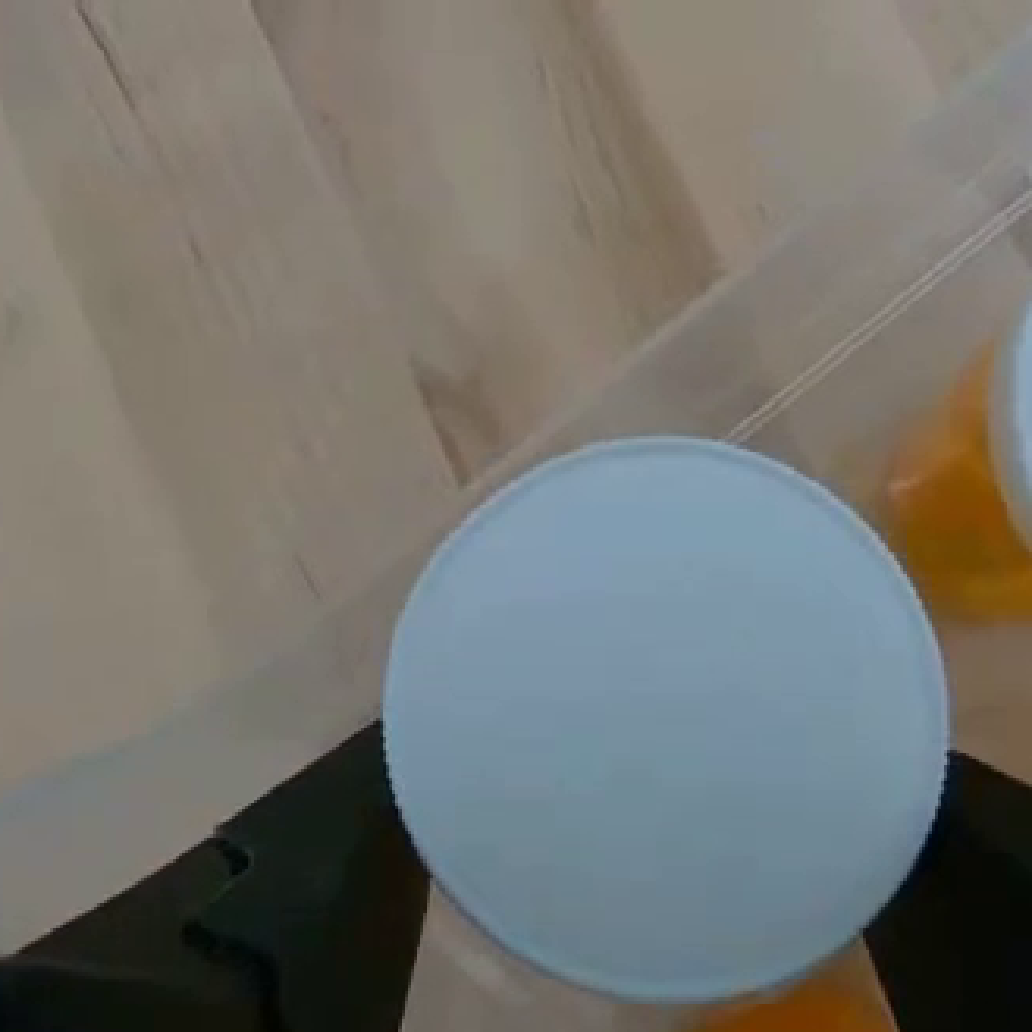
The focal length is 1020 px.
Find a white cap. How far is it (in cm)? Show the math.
Location: (663, 701)
Edge pixels: (384, 719), (945, 719)
Size in pixels = 945 - 384 = 561 px
Physical size ≈ 4.5 cm
Depth = focal length × physical size / size in pixels = 1020 × 4.5 / 561 = 8.2 cm
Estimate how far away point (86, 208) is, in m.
0.173
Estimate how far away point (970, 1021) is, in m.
0.078
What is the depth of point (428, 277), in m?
0.165
